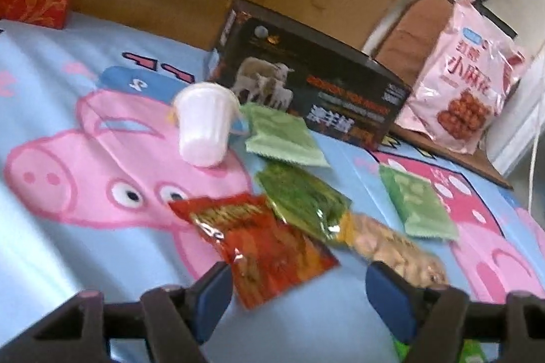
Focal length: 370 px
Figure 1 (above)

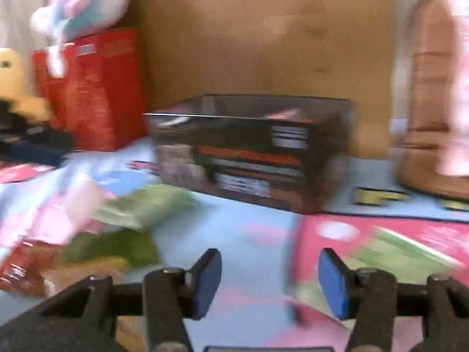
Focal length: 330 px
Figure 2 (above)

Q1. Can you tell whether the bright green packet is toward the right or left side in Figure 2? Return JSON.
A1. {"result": "left"}

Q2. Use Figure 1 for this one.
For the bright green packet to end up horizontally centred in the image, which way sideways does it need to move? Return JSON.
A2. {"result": "left"}

